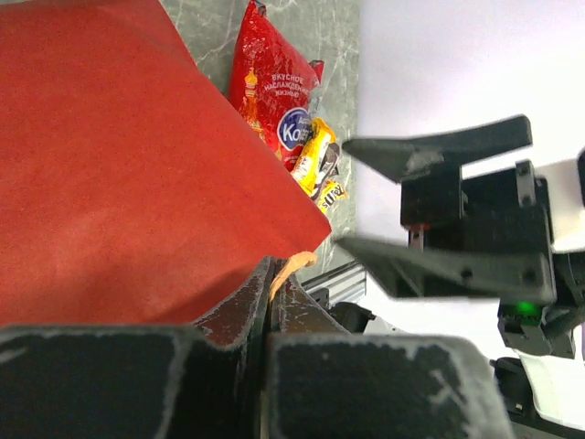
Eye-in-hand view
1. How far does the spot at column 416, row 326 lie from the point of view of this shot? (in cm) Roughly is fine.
about 87 centimetres
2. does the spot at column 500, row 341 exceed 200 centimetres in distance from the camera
no
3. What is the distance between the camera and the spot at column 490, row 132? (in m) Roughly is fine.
about 0.24 metres
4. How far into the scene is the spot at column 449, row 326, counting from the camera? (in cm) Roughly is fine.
about 83 centimetres
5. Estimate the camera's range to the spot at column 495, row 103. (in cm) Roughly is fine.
about 70 centimetres
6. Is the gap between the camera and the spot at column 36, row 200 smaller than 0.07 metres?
no
